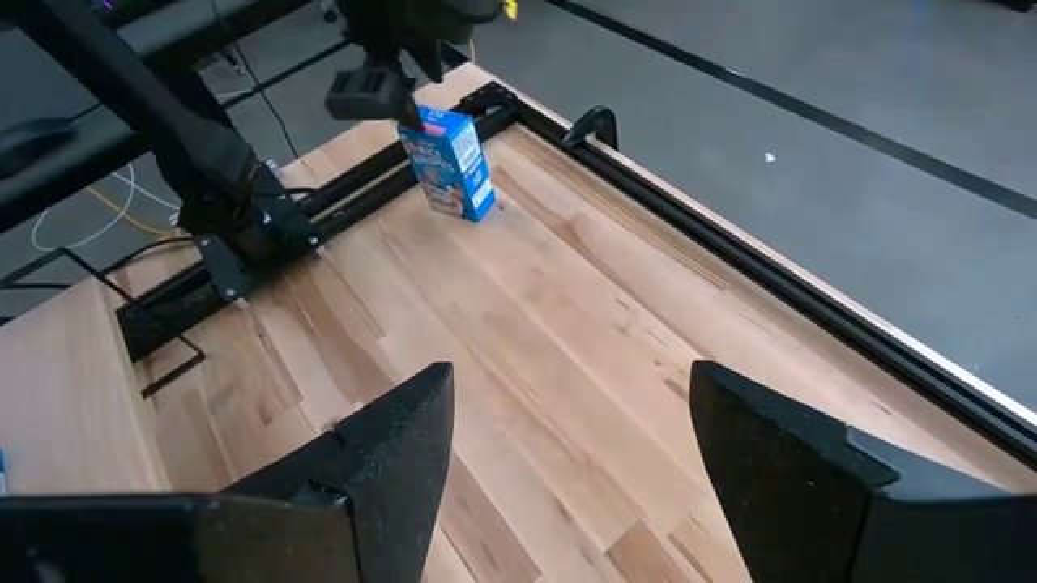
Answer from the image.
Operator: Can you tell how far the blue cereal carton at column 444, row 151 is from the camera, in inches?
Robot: About 21.5 in.
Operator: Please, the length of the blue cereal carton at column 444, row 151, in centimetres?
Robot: About 13.1 cm.
